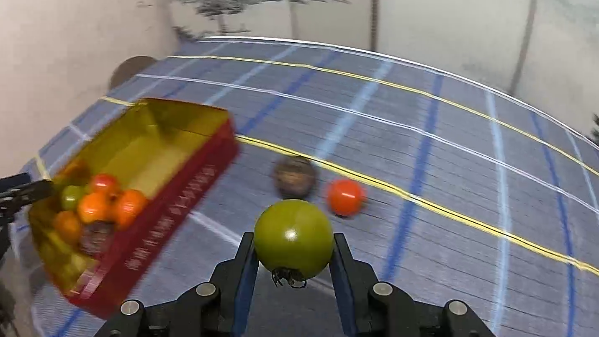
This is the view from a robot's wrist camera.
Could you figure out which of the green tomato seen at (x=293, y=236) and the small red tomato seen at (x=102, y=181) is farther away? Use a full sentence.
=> When the green tomato seen at (x=293, y=236) and the small red tomato seen at (x=102, y=181) are compared by camera distance, the farther is the small red tomato.
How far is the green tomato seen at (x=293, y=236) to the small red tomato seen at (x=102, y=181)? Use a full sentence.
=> The estimated distance from the small red tomato seen at (x=102, y=181) to the green tomato seen at (x=293, y=236) is 25 cm.
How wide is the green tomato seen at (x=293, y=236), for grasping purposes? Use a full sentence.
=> The physical width of the green tomato seen at (x=293, y=236) comes out to 3 cm.
